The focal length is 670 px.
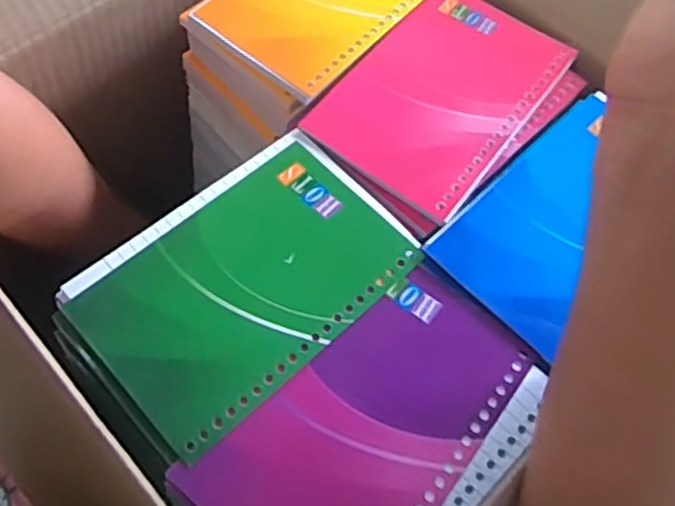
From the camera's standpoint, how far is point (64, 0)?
309 millimetres

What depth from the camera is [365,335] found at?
0.273 meters

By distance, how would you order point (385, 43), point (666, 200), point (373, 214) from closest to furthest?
1. point (666, 200)
2. point (373, 214)
3. point (385, 43)

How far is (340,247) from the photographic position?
0.290 m

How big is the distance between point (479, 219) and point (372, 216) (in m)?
0.046

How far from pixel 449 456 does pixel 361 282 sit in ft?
0.242

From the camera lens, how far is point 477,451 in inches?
10.21

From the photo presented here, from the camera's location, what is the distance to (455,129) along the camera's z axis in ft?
1.078

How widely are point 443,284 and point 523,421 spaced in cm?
6.0

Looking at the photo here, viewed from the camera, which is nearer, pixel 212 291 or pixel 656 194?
pixel 656 194

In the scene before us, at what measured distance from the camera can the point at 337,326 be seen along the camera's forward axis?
0.272 meters

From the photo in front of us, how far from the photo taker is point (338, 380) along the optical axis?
26.2cm

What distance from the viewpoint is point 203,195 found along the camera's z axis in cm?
29.0

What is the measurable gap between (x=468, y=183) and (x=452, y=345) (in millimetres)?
77

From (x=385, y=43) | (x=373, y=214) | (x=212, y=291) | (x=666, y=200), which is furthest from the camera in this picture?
(x=385, y=43)

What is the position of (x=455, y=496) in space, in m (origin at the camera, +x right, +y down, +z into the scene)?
(0.041, 0.086, 0.251)

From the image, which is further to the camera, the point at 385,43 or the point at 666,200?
the point at 385,43

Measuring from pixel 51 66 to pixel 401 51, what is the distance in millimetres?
180

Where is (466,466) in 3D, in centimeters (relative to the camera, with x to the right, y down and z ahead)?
(4.5, 7.7, 25.6)

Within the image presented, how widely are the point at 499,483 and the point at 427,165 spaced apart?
0.138 meters

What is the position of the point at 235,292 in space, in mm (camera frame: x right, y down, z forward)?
(-42, 16, 271)

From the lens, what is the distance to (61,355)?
244 millimetres

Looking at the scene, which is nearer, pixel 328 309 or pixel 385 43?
pixel 328 309
